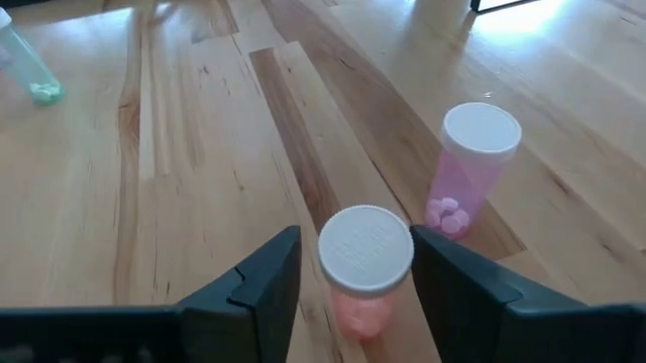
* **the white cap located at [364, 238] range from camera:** 89 millimetres
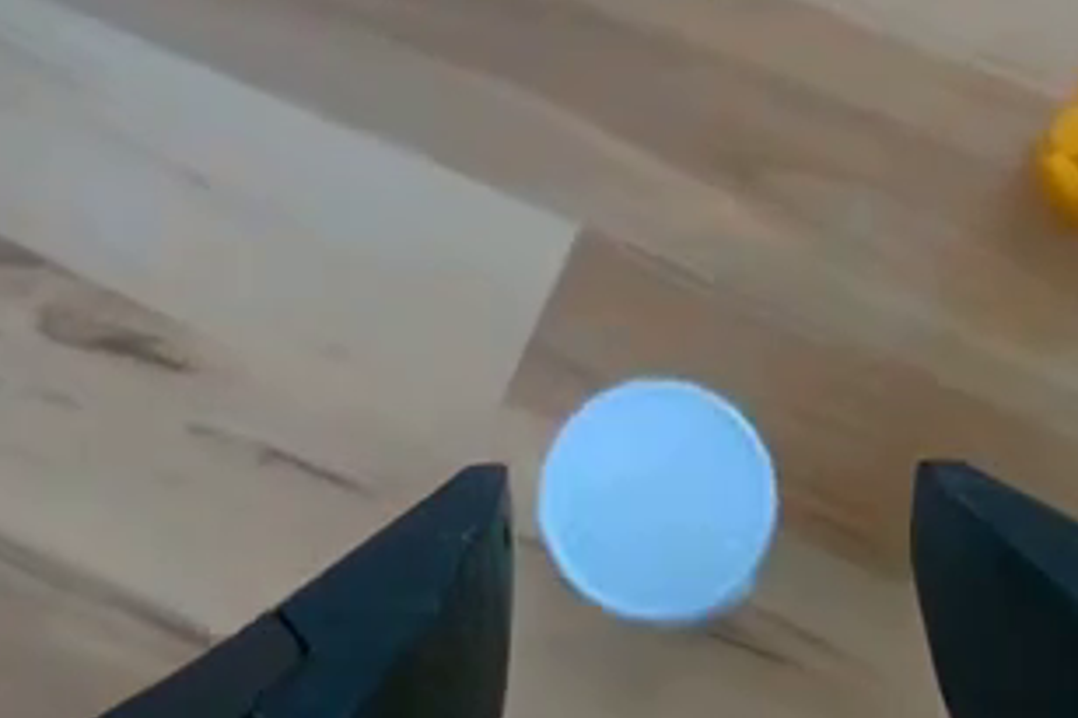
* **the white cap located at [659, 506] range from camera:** 127 millimetres
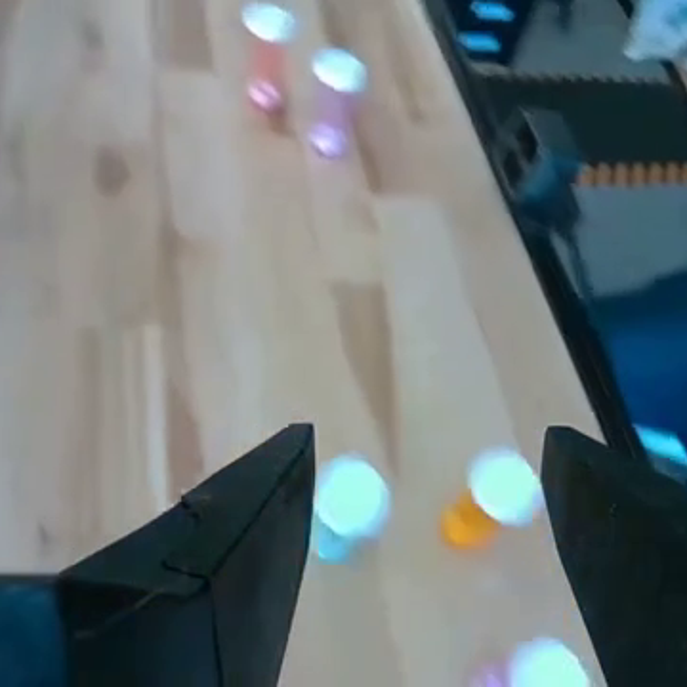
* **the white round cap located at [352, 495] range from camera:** 234 millimetres
